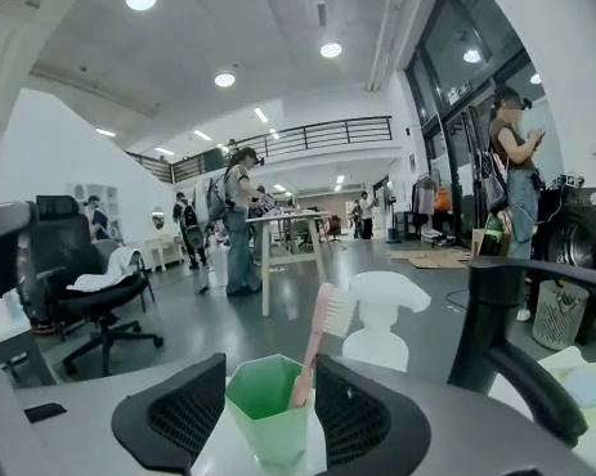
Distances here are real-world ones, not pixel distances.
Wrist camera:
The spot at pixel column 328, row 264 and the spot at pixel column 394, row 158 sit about 4.23 m from each other.
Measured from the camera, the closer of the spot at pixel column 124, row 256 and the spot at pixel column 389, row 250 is the spot at pixel column 124, row 256.
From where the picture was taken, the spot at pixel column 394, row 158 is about 5.35 m away.
